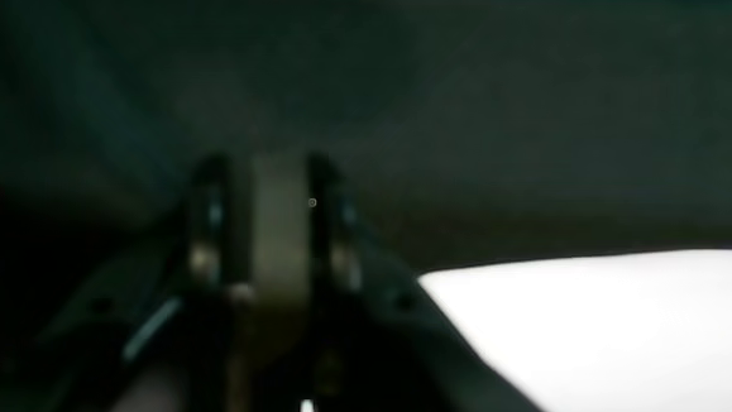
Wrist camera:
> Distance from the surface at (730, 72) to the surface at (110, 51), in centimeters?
21.2 centimeters
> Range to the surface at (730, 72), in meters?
0.263 meters
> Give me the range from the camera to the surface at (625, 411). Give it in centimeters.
22.1 centimeters
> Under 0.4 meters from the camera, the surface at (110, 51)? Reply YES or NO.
YES
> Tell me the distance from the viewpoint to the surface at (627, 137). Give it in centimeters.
25.0 centimeters
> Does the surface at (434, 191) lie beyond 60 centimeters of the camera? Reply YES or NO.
NO
